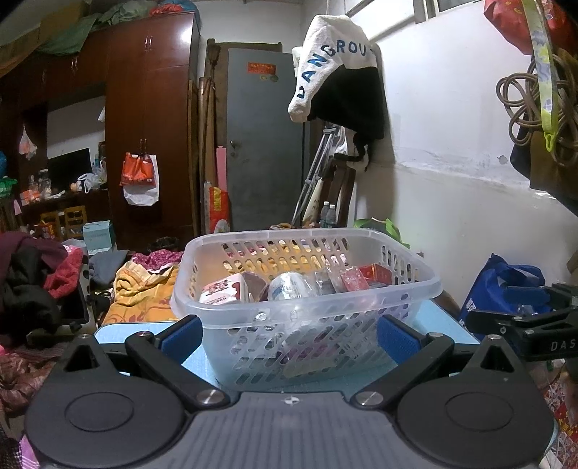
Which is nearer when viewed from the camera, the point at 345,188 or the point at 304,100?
the point at 304,100

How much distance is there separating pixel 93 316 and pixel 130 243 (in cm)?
160.6

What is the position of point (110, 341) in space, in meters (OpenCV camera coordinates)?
(-0.257, 0.125, 0.313)

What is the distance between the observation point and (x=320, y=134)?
2.274 meters

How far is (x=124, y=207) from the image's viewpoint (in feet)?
6.584

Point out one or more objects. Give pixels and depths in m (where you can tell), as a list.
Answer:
- clear basket [393, 293]
- packets [352, 279]: 0.289 m

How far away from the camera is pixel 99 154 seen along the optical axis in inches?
85.27

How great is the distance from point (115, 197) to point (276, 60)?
1.961 m

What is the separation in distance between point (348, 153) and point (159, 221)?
1677 mm

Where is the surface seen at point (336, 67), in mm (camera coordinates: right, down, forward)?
(203, -806, 932)

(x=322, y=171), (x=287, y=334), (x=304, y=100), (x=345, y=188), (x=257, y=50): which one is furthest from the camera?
(x=257, y=50)

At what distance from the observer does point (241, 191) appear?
8.322ft

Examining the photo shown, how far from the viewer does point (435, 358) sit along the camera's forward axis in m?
0.073

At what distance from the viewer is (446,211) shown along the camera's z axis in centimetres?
85.1

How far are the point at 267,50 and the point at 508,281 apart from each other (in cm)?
277.5

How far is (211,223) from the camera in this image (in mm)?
2403

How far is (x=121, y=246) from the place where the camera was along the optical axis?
2110 millimetres

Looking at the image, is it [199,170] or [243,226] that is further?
[243,226]
